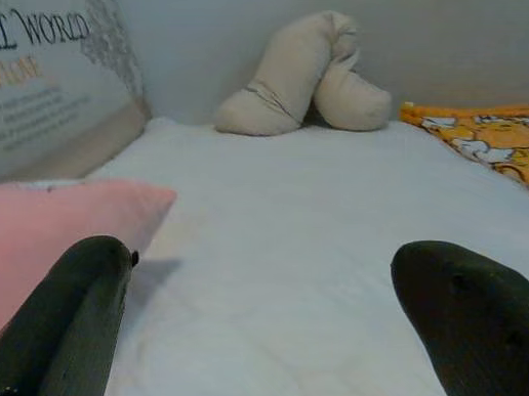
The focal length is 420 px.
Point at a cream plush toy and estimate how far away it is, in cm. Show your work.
Location: (311, 56)
Opposite edges: (298, 21), (303, 120)
Apparent span = sqrt((303 - 298)**2 + (120 - 21)**2) = 99 px
True span ~ 24.8 cm
Depth = focal length * true span / apparent span = 420 * 24.8 / 99 = 105.2 cm
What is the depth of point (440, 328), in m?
0.085
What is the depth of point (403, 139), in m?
0.998
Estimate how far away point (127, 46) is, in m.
1.185
